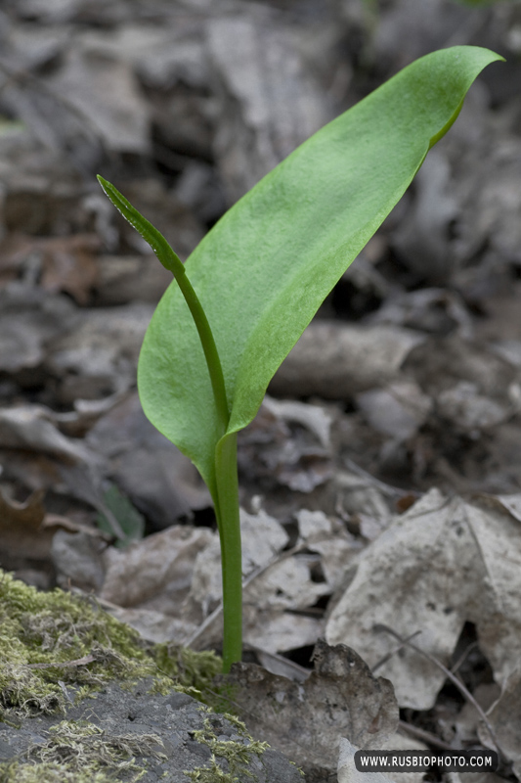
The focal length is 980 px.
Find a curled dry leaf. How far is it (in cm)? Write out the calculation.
Pixel: (317, 708)
Edge pixels: (237, 704), (397, 710)
Size in the image = sqrt((397 - 237)**2 + (710 - 704)**2) = 160 px
Real size ~ 3.5 cm
Depth = focal length * real size / size in the image = 980 * 3.5 / 160 = 21.4 cm
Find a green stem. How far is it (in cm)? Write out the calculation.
Pixel: (223, 446)
Edge pixels: (106, 180), (238, 658)
Size in the image = sqrt((238 - 106)**2 + (658 - 180)**2) = 496 px
Real size ~ 10.7 cm
Depth = focal length * real size / size in the image = 980 * 10.7 / 496 = 21.1 cm
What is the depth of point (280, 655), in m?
0.252
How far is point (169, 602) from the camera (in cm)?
26.7
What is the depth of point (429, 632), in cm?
25.3
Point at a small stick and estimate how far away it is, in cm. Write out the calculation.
Pixel: (451, 678)
Edge pixels: (382, 623), (504, 757)
Size in the image = sqrt((504 - 382)**2 + (757 - 623)**2) = 181 px
Real size ~ 4.3 cm
Depth = focal length * real size / size in the image = 980 * 4.3 / 181 = 23.3 cm
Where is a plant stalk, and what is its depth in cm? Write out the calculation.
Pixel: (230, 548)
Edge pixels: (226, 437), (228, 671)
Size in the image = sqrt((228 - 226)**2 + (671 - 437)**2) = 234 px
Real size ~ 5.2 cm
Depth = focal length * real size / size in the image = 980 * 5.2 / 234 = 21.8 cm
